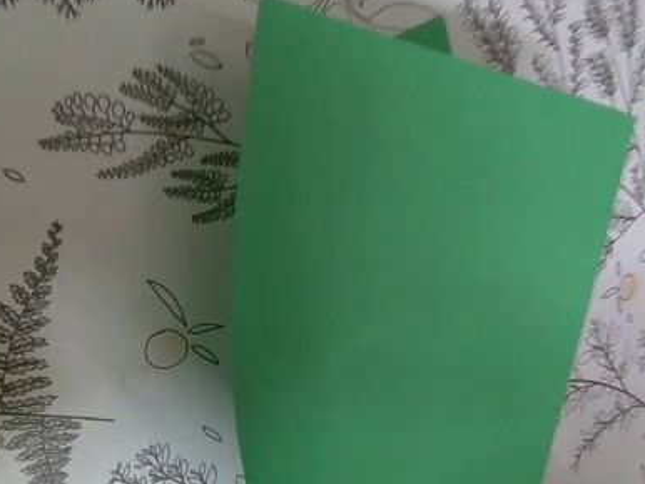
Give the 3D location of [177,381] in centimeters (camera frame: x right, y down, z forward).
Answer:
(-2.8, 2.7, 12.6)

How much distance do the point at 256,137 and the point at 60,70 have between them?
33mm

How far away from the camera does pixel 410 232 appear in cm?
12.6

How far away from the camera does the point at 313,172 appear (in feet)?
0.38

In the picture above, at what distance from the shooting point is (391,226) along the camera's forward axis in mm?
124

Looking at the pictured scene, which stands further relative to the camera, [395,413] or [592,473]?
[592,473]

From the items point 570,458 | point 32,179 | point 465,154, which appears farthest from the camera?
point 570,458

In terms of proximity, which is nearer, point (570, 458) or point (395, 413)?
point (395, 413)

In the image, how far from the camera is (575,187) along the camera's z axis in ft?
0.47

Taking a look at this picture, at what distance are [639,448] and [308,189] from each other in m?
0.19

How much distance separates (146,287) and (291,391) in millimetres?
34

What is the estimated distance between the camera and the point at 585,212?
146mm

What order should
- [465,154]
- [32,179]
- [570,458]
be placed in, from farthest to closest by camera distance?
[570,458] → [465,154] → [32,179]

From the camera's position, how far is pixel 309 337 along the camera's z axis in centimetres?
12.2

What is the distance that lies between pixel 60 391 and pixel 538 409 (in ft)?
0.35

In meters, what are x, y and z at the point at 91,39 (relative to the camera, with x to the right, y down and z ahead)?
(-0.038, -0.033, 0.110)

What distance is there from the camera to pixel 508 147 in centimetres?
13.2

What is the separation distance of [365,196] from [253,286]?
26mm

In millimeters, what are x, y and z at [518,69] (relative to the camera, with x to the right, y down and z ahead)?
(51, -45, 171)

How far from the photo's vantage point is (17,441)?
10.9 cm

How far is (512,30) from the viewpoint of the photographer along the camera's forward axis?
167 mm

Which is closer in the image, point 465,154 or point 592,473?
point 465,154

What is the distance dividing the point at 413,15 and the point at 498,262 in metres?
0.06
